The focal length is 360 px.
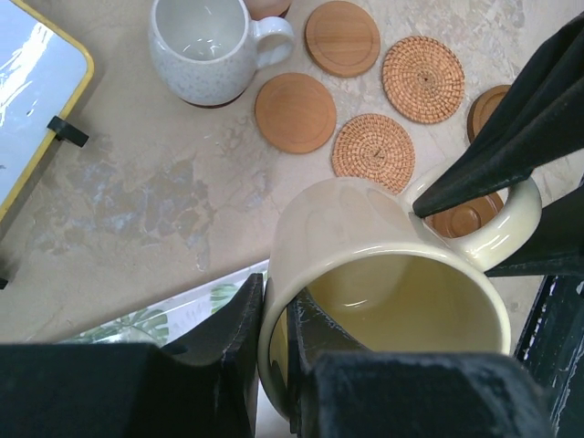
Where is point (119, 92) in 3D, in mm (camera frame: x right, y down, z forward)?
(-180, -131, 357)

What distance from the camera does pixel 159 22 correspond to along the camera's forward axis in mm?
287

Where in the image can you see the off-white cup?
(201, 55)

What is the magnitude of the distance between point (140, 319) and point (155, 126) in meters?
0.193

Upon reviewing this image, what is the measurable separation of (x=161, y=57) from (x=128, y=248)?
7.09 inches

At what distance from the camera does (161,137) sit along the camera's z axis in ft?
1.186

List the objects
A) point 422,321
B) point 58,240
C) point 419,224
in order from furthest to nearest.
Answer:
1. point 58,240
2. point 422,321
3. point 419,224

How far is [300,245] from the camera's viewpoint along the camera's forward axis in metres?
0.123

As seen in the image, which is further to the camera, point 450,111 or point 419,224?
point 450,111

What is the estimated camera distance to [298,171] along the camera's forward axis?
38.7 cm

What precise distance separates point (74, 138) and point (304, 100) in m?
0.229

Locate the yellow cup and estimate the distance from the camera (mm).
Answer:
(351, 214), 129 mm

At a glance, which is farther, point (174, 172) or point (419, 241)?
point (174, 172)

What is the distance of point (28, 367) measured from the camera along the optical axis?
0.032 metres

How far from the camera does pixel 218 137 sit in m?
0.373

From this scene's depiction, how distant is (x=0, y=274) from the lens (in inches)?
12.76

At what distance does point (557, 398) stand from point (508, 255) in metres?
0.436

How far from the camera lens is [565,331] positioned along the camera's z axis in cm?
43.0

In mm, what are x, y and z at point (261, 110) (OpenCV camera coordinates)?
(-37, -118, 378)
